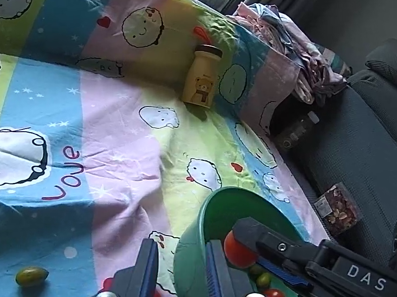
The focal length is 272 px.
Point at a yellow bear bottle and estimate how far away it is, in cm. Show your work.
Position in the image: (201, 77)
Edge pixels: (187, 71), (218, 78)
Size in the image = sqrt((218 - 187)^2 + (78 - 71)^2) = 32 px
True size: about 6.6 cm
Depth = focal length * true size / size in the image = 272 * 6.6 / 32 = 56.1 cm
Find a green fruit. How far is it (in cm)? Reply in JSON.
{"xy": [32, 276], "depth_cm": 19.1}
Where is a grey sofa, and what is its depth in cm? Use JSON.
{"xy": [384, 155], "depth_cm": 68.5}
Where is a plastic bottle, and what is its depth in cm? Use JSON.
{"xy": [297, 129], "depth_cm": 75.8}
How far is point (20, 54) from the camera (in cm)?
37.7
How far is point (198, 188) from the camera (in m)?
0.40
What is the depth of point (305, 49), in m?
0.75
